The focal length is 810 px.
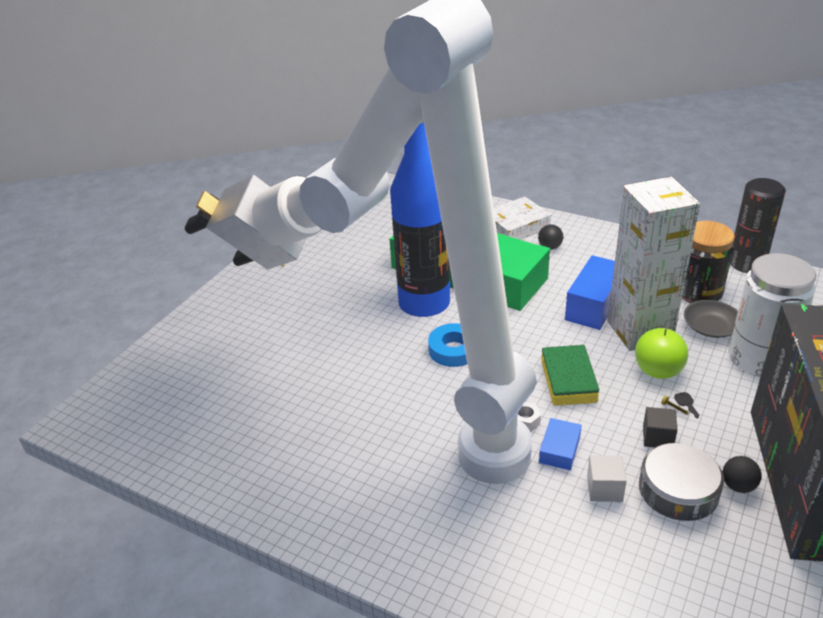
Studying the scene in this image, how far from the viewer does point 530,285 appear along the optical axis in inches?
45.37

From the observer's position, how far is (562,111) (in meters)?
3.621

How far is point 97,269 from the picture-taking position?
2.803 m

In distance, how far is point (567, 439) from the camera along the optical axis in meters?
0.926

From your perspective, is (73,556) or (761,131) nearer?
(73,556)

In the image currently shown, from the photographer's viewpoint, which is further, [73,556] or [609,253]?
[73,556]

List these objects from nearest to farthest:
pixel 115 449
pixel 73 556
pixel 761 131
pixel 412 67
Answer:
pixel 412 67 → pixel 115 449 → pixel 73 556 → pixel 761 131

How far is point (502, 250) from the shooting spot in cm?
117.5

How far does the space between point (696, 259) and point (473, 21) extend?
57.6cm

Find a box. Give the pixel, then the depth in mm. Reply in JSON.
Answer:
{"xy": [651, 258], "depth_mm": 983}

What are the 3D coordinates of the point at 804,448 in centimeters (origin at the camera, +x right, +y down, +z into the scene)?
(38.1, 13.5, 78.5)

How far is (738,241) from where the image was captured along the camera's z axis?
1.174 meters

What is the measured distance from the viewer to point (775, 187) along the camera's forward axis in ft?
3.684

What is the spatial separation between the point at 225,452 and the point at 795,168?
9.273 ft

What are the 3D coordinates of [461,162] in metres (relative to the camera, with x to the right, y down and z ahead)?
(0.044, -0.127, 0.705)

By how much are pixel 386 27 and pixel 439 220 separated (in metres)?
2.419

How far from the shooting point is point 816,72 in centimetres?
374.6

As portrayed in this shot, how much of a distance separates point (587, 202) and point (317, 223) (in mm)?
2307
